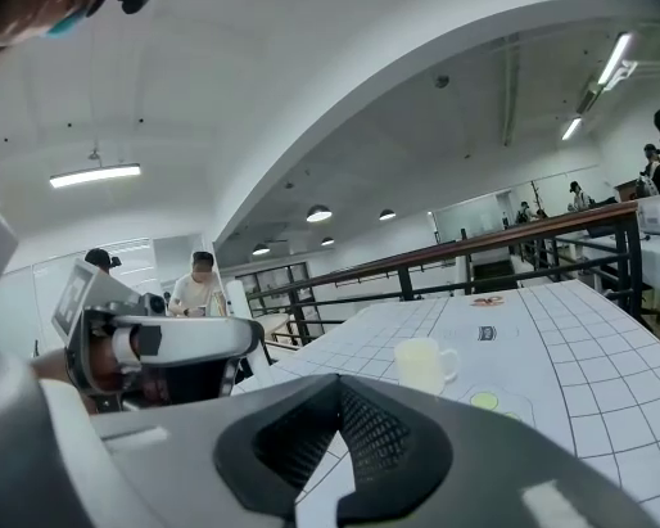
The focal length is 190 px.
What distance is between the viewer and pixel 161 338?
93 millimetres

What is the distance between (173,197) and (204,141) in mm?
1063

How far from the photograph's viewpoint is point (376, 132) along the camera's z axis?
338.2cm

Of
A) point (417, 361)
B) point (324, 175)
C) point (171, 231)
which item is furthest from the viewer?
point (324, 175)

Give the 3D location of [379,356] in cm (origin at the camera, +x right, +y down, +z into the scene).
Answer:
(13.1, 24.5, 47.2)

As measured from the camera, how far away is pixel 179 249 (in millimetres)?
2924

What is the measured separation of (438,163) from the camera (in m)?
4.704

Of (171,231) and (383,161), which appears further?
(383,161)

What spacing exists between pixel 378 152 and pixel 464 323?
14.777 ft

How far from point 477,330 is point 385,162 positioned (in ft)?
16.450

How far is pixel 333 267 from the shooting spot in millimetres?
6933

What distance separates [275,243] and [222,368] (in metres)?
6.088

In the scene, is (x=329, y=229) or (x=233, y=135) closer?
(x=233, y=135)

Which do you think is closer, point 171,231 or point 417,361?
point 417,361

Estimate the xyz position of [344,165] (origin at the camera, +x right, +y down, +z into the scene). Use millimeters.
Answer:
(327, -2310, 4307)

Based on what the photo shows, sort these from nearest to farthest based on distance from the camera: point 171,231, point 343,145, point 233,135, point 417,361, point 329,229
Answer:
point 417,361, point 233,135, point 171,231, point 343,145, point 329,229

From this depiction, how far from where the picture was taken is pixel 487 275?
13.491 ft

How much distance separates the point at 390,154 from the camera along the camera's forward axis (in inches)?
165.99

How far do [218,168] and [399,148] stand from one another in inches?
147.52

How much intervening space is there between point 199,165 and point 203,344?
414.1 centimetres

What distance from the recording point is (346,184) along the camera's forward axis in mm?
5112

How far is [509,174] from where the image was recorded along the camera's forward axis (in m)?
3.741

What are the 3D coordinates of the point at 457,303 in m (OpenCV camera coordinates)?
(0.505, 0.152, 0.670)
